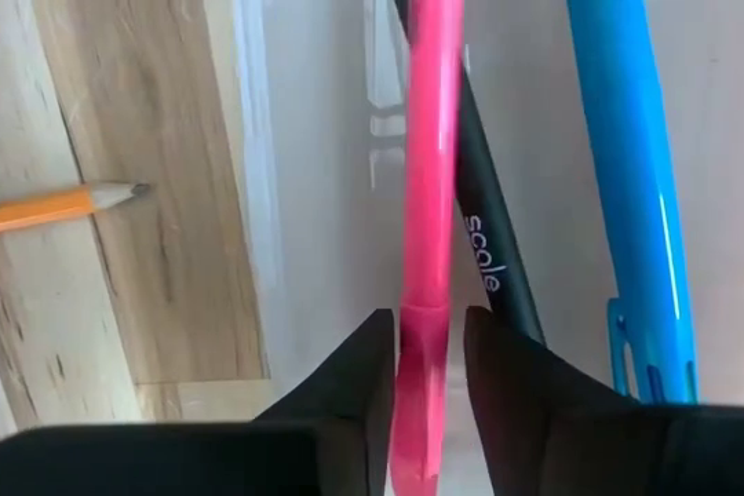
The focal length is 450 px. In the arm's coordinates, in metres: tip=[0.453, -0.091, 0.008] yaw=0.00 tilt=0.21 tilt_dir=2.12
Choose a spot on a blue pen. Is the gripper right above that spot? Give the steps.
Blue pen: pixel (624, 164)
Going straight down, the gripper lands at: (427, 324)
Offset right in the image ≈ 0.038 m
Offset up in the image ≈ 0.038 m
Image right, in the arm's axes = (cos(yaw), sin(yaw)) = (cos(0.00), sin(0.00)) = (1.000, 0.000)
Image up, in the arm's axes = (-sin(yaw), cos(yaw)) = (0.000, 1.000)
Move = offset right * image right + offset up * image up = 0.038 * (1.000, 0.000) + 0.038 * (0.000, 1.000) = (0.038, 0.038) m
Goal = tip + move = (0.453, -0.091) + (0.038, 0.038) = (0.491, -0.053) m
Distance to move = sqrt(0.038^2 + 0.038^2) = 0.054 m
Lined up (within 0.02 m)? 0.054 >= 0.02, so no
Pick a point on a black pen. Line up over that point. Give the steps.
Black pen: pixel (488, 262)
Going straight down, the gripper lands at: (427, 324)
Offset right in the image ≈ 0.013 m
Offset up in the image ≈ 0.018 m
Image right, in the arm's axes = (cos(yaw), sin(yaw)) = (cos(0.00), sin(0.00)) = (1.000, 0.000)
Image up, in the arm's axes = (-sin(yaw), cos(yaw)) = (0.000, 1.000)
Move = offset right * image right + offset up * image up = 0.013 * (1.000, 0.000) + 0.018 * (0.000, 1.000) = (0.013, 0.018) m
Goal = tip + move = (0.453, -0.091) + (0.013, 0.018) = (0.466, -0.073) m
Distance to move = sqrt(0.013^2 + 0.018^2) = 0.022 m
Lined up before moving (within 0.02 m)? 0.022 >= 0.02, so no
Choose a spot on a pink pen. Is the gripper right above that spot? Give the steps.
Pink pen: pixel (433, 164)
Going straight down, the gripper lands at: (427, 324)
Offset right in the image ≈ 0.001 m
Offset up in the image ≈ 0.038 m
Image right, in the arm's axes = (cos(yaw), sin(yaw)) = (cos(0.00), sin(0.00)) = (1.000, 0.000)
Image up, in the arm's axes = (-sin(yaw), cos(yaw)) = (0.000, 1.000)
Move = offset right * image right + offset up * image up = 0.001 * (1.000, 0.000) + 0.038 * (0.000, 1.000) = (0.001, 0.038) m
Goal = tip + move = (0.453, -0.091) + (0.001, 0.038) = (0.454, -0.053) m
Distance to move = sqrt(0.001^2 + 0.038^2) = 0.038 m
Lined up (within 0.02 m)? 0.038 >= 0.02, so no
